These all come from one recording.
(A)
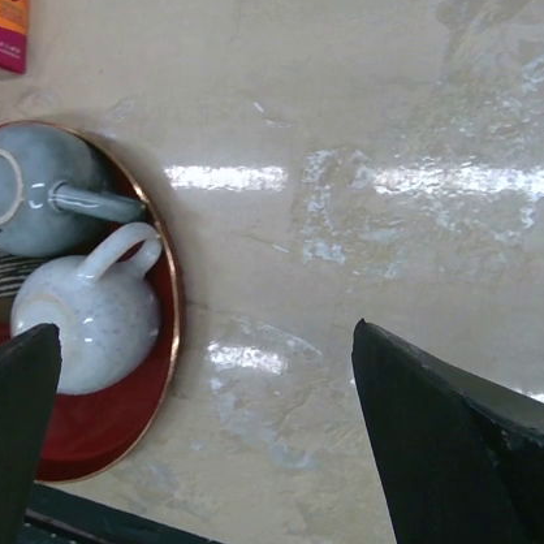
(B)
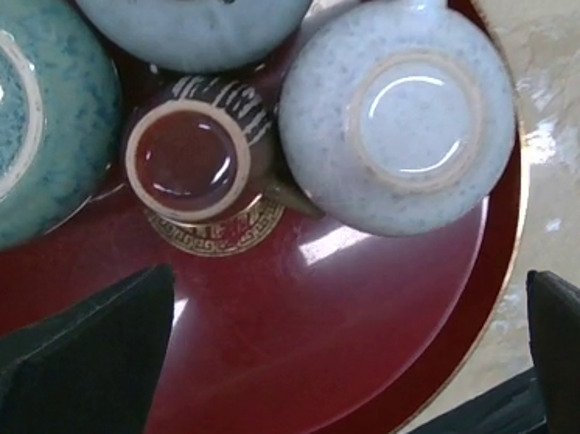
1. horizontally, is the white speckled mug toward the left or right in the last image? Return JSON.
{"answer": "right"}
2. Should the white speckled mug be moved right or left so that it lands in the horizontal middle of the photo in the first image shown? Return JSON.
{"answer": "right"}
